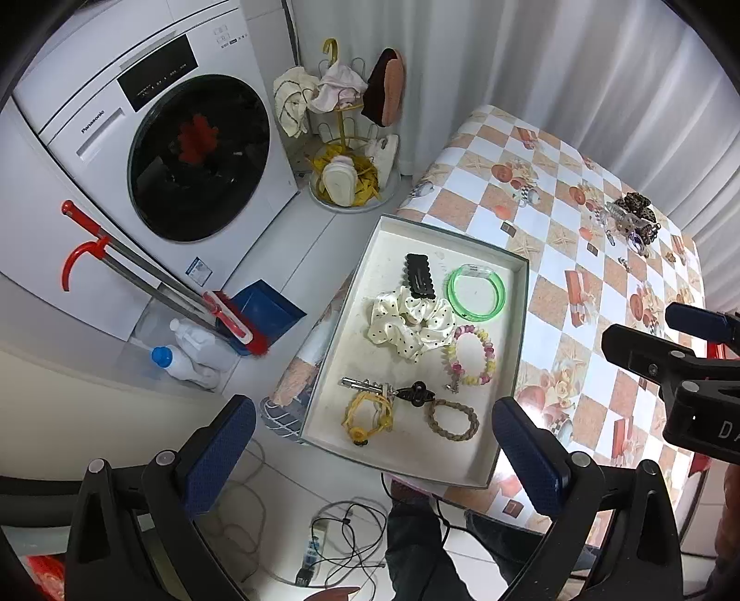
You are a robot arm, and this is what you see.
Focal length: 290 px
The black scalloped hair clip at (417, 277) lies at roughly 34.5 cm from the camera.
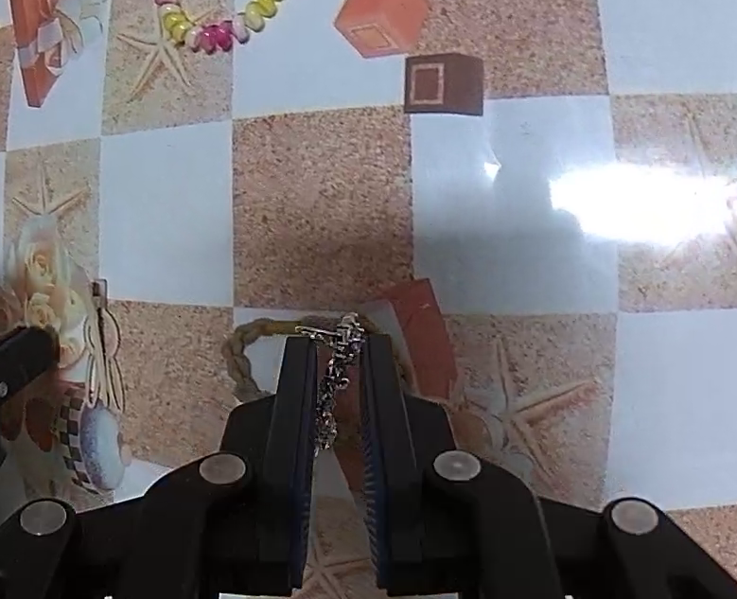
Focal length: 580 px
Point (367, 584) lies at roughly 19.8 cm from the camera.
